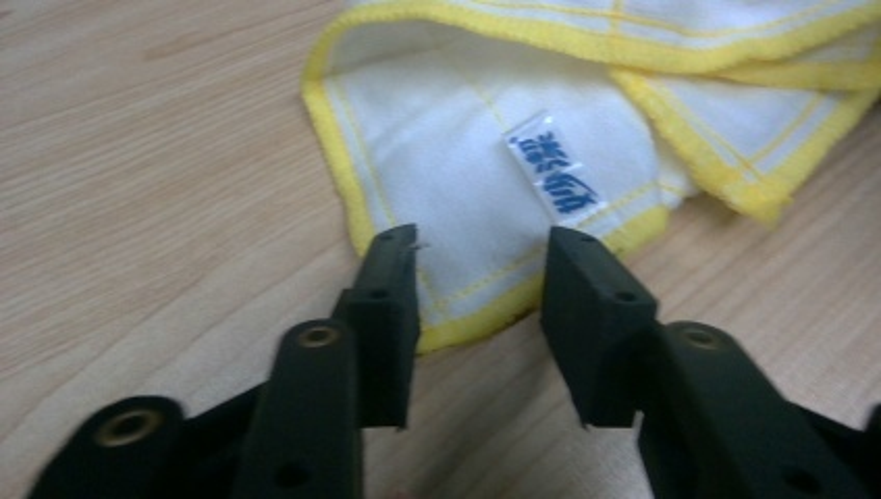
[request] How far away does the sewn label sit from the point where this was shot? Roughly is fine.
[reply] 11 cm
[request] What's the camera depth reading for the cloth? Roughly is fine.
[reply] 12 cm
